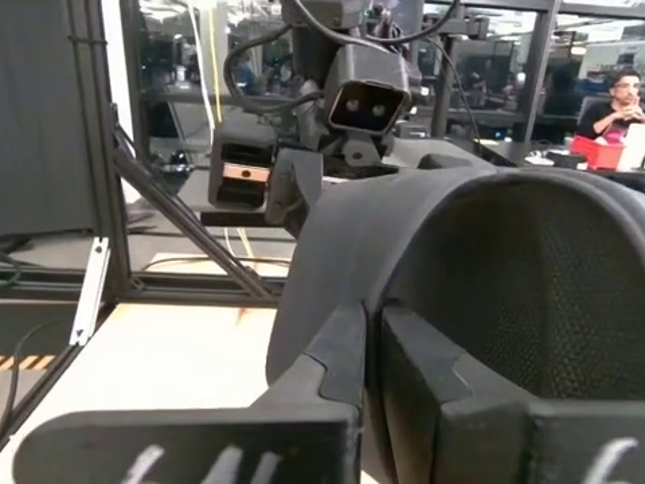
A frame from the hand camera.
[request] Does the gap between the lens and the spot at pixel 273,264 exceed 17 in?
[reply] Yes
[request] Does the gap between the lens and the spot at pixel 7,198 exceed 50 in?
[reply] Yes
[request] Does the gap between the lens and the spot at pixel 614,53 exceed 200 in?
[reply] No
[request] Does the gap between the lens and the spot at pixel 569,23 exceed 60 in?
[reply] Yes
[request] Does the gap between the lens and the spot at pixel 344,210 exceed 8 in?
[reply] No
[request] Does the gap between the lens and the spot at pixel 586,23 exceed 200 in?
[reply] No
